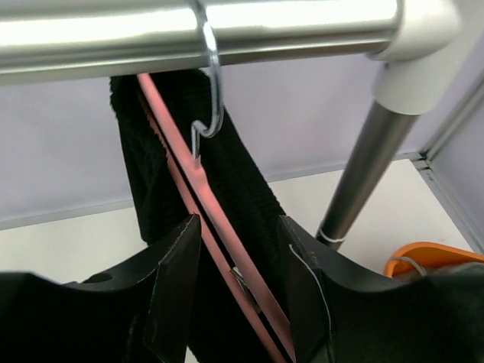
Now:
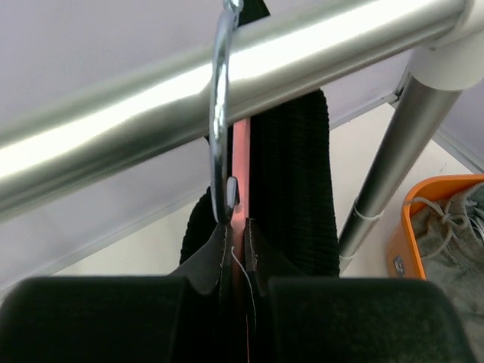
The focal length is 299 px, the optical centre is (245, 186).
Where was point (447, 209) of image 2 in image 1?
hidden
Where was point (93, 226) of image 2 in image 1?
[92, 191]
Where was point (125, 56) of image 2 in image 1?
hidden
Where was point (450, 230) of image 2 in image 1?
hidden
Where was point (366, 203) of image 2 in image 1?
[336, 237]
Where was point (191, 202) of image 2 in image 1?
hidden
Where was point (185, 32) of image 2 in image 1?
hidden
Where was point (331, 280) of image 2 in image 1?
on the gripper
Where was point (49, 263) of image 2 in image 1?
[41, 213]
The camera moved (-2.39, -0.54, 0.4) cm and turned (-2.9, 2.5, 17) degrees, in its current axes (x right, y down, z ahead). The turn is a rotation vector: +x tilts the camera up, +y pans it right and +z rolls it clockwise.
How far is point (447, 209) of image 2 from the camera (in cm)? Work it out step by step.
In image 1: hidden, so can't triangulate
Estimated depth ≈ 43.3 cm
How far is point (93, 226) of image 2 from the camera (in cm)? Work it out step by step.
In image 1: (92, 191)
Lens distortion: small
Corrected for the turn = (92, 191) rotated by (2.9, -2.5, -17) degrees = (82, 223)
Shift in x = 82 - 93 = -11 px
Pixels from centre = 82 - 245 = -163 px
Depth = (focal length · move right - pixels from centre · move ahead) / shift = (299 · (-2.39) - (-163) · 0.4) / (-11) = (-714.61 - (-65.2)) / (-11) = -649.41 / (-11) = 59.0 cm
